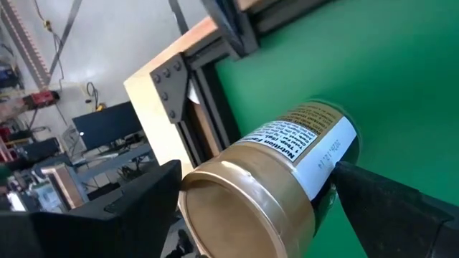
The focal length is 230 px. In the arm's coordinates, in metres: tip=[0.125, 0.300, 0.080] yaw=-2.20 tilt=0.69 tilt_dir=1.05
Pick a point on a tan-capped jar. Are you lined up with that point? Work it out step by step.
Tan-capped jar: at (269, 188)
Where the gripper would land if lowered vertically: (318, 121)
Gap right in the image: about 0.017 m (as if seen from straight overhead; perspective puts the point's pixel left of the landing spot)
Gap up in the image: about 0.007 m (as if seen from straight overhead; perspective puts the point's pixel below the landing spot)
Image right, in the arm's axes = (cos(yaw), sin(yaw)) = (cos(-2.20), sin(-2.20)) = (-0.589, -0.808)
Image up, in the arm's axes = (-sin(yaw), cos(yaw)) = (0.808, -0.589)
Move = gap right * image right + gap up * image up = 0.017 * (-0.589, -0.808) + 0.007 * (0.808, -0.589) = (-0.004, -0.018) m
Target = tip + move = (0.125, 0.300) + (-0.004, -0.018) = (0.121, 0.282) m
Distance to move = sqrt((-0.004)^2 + (-0.018)^2) = 0.018 m
Lined up (within 0.02 m)? 0.018 < 0.02, so yes
